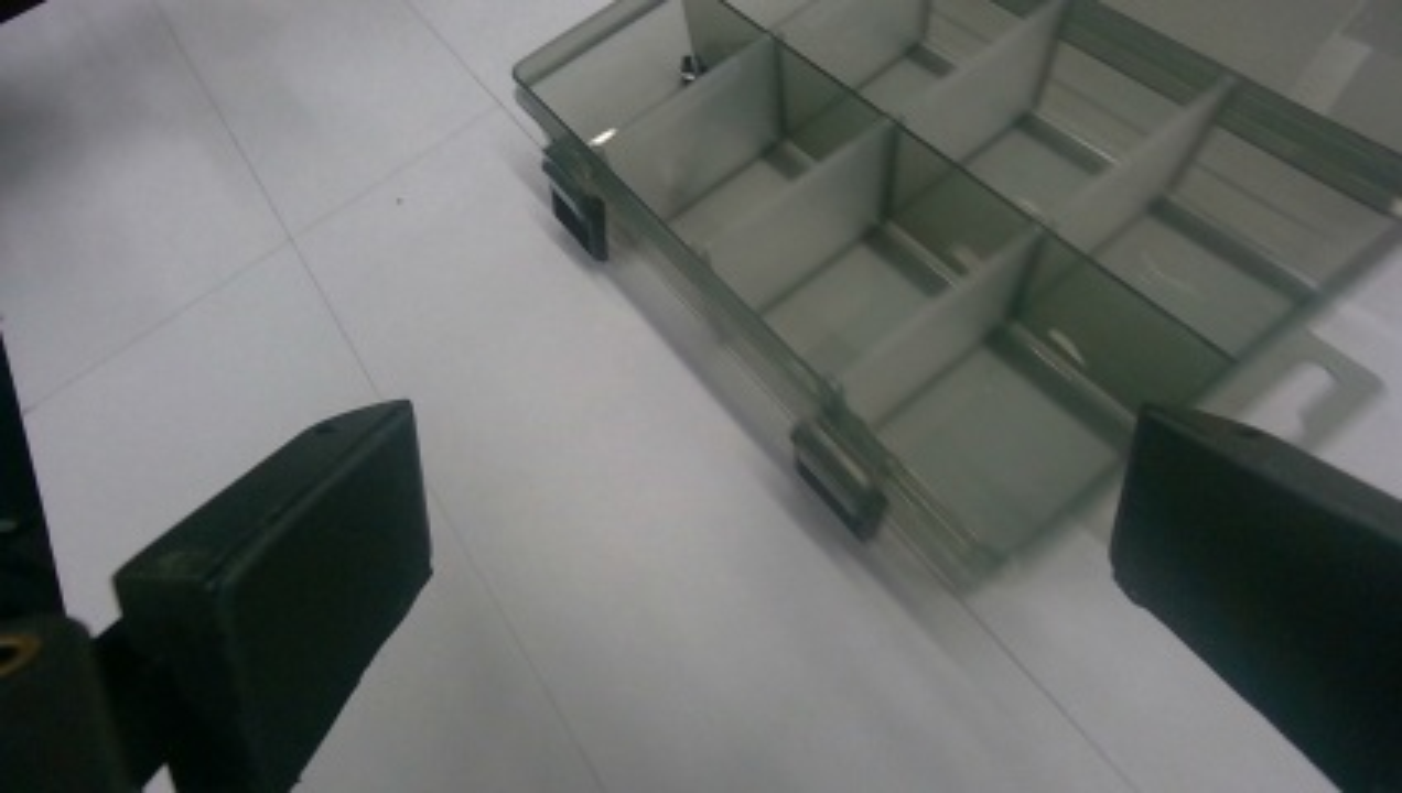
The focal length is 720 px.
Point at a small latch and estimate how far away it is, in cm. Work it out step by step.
Position in the image: (834, 474)
Edges: (792, 433), (879, 520)
Span in the image = √((879 - 792)² + (520 - 433)²) = 123 px
Physical span ≈ 2.7 cm
Distance = focal length · physical span / span in the image = 720 · 2.7 / 123 = 15.8 cm
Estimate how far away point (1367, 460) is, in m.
0.168
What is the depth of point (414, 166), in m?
0.269
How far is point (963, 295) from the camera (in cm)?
16.1
